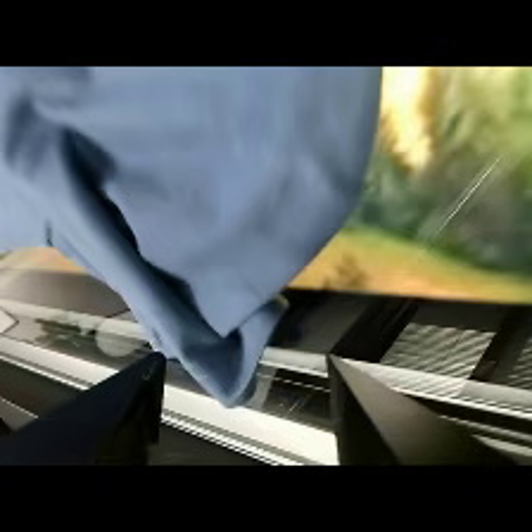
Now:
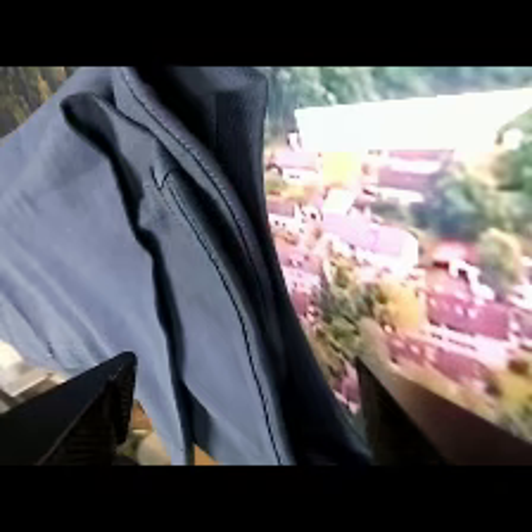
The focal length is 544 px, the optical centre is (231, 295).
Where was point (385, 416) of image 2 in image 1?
on the gripper
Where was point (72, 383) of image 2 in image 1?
on the gripper
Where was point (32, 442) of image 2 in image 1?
on the gripper
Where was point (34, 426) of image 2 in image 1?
on the gripper
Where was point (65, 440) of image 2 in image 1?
on the gripper
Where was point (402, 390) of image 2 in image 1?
on the gripper
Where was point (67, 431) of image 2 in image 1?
on the gripper
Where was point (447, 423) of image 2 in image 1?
on the gripper
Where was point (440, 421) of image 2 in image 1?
on the gripper
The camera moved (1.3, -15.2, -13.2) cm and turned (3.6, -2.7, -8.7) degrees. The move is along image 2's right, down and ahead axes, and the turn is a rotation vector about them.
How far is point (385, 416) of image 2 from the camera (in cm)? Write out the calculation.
Match in image 1: it moves with the camera, so can't triangulate
Depth by eye ~ 14.0 cm
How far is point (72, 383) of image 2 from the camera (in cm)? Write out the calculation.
Match in image 1: it moves with the camera, so can't triangulate
Depth by eye ~ 13.8 cm
